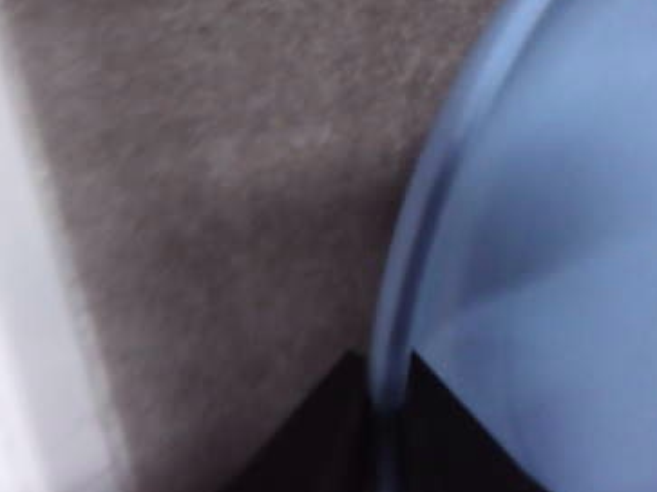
camera depth of the spot at pixel (x=632, y=165) = 15.6 cm.
depth order the spot at pixel (x=596, y=18) vs the spot at pixel (x=478, y=482) - farther = The spot at pixel (x=596, y=18).
the spot at pixel (x=196, y=82) depth from viewpoint = 17.1 cm.
